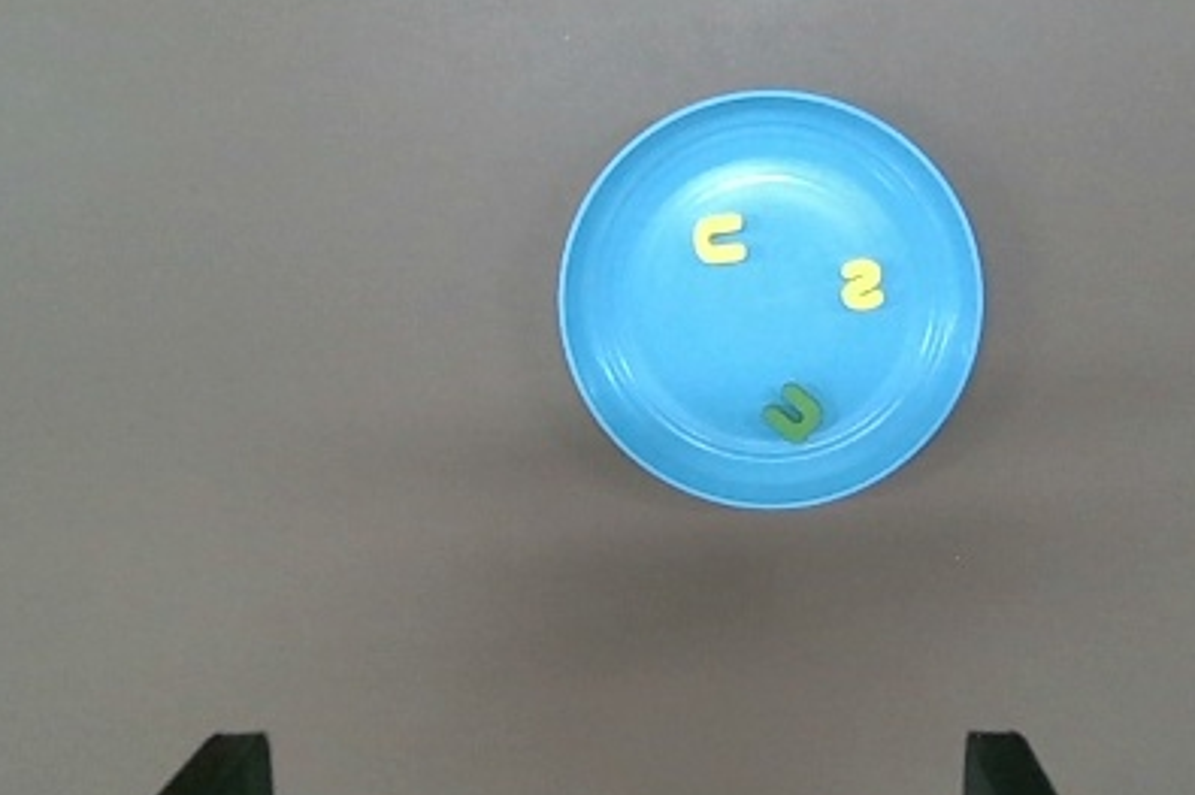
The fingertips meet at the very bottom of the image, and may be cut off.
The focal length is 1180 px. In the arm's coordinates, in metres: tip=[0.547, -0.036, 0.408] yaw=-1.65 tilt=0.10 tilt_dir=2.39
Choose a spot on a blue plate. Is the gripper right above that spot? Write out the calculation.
Blue plate: pixel (769, 273)
Going straight down, the gripper lands at: (728, 303)
Gap right in the picture: about 0.020 m
Gap up in the picture: about 0.015 m
Picture right, in the arm's axes = (cos(yaw), sin(yaw)) = (cos(-1.65), sin(-1.65)) = (-0.079, -0.997)
Picture up, in the arm's axes = (-sin(yaw), cos(yaw)) = (0.997, -0.079)
Move = gap right * picture right + gap up * picture up = 0.020 * (-0.079, -0.997) + 0.015 * (0.997, -0.079) = (0.013, -0.021) m
Target = tip + move = (0.547, -0.036) + (0.013, -0.021) = (0.560, -0.057) m
Length of the move = sqrt(0.013^2 + (-0.021)^2) = 0.025 m
Lined up (within 0.02 m)? 0.025 >= 0.02, so no
